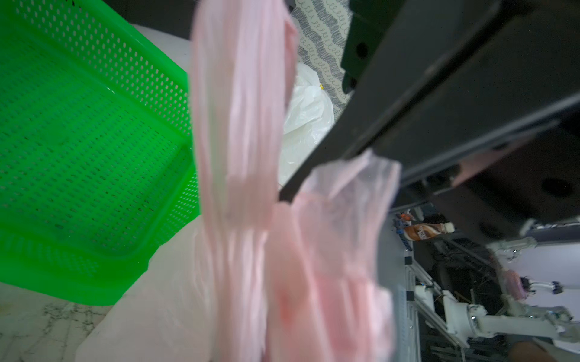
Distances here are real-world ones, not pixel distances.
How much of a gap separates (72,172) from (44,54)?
0.516ft

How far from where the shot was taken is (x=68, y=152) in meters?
0.257

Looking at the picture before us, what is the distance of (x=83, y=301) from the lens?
170 millimetres

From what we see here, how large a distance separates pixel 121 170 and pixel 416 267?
99.1cm

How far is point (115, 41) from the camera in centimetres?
26.5

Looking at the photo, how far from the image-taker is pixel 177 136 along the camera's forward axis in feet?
1.152

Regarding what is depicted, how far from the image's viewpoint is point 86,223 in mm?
249

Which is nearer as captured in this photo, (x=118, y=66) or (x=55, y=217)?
(x=55, y=217)

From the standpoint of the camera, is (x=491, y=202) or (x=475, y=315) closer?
(x=491, y=202)

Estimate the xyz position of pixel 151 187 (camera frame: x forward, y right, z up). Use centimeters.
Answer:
(30.7, -20.3, -1.7)

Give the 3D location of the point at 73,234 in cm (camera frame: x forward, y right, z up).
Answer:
(23.9, -25.0, -6.5)

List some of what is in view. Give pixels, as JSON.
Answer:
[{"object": "pink bag", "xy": [239, 125]}]

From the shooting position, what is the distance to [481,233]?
82 millimetres

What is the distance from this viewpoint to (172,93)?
0.306 metres

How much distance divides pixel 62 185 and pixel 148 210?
0.093 meters

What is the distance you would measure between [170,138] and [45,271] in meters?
0.226

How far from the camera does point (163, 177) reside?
1.057ft

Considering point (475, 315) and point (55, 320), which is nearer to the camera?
point (55, 320)
